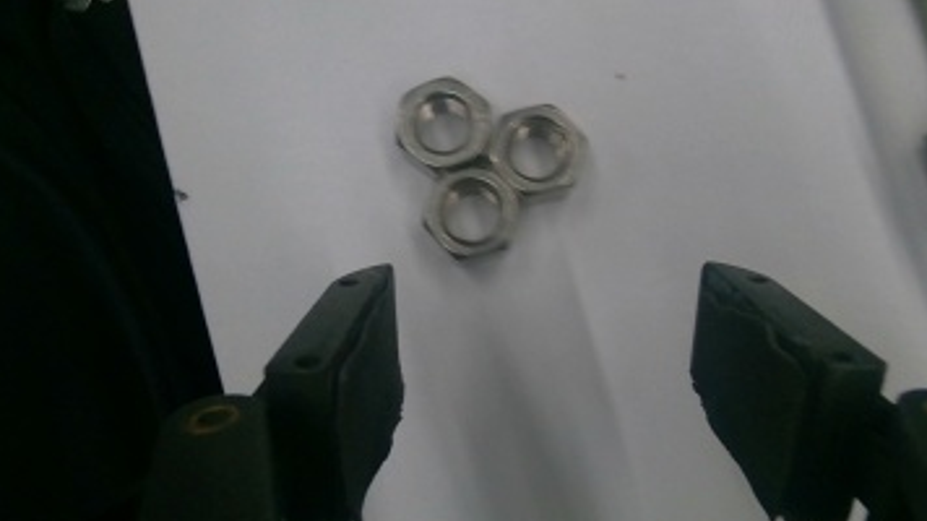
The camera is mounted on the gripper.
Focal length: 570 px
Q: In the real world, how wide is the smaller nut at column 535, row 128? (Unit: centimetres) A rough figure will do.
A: ~2 cm.
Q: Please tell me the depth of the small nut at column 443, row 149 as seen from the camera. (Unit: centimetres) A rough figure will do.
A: ~14 cm.
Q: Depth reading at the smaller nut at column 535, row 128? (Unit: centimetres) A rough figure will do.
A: ~14 cm.
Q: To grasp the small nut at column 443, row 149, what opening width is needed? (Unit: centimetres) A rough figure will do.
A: ~2 cm.
